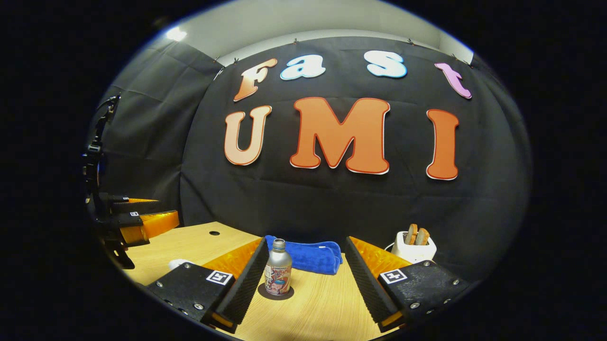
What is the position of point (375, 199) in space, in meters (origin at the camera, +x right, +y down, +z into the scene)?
(0.265, 0.105, 0.517)

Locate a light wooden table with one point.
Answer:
(327, 312)

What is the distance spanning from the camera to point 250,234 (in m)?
0.647

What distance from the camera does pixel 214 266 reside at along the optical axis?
75 millimetres

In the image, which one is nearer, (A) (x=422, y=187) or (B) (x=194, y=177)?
(A) (x=422, y=187)

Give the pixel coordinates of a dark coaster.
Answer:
[285, 296]

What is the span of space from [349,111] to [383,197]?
0.406 meters

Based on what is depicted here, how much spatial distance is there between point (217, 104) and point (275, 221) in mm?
954

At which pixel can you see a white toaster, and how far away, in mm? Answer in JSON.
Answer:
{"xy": [413, 248], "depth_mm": 295}

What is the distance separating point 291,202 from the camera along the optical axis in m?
0.615

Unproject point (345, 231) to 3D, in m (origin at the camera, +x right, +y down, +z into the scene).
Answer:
(0.163, 0.256, 0.546)

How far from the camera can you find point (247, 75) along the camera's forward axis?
80.6 centimetres

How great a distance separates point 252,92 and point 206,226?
88.4 cm

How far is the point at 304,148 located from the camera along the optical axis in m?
0.597

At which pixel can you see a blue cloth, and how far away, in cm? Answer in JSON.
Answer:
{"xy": [308, 255], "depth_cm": 48.9}

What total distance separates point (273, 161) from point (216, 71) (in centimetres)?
117.3

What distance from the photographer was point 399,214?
1.577 feet

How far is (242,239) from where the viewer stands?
0.572 meters

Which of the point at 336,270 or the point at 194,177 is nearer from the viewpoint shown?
the point at 336,270

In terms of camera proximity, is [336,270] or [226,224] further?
[226,224]

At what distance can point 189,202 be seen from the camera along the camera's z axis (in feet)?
2.522
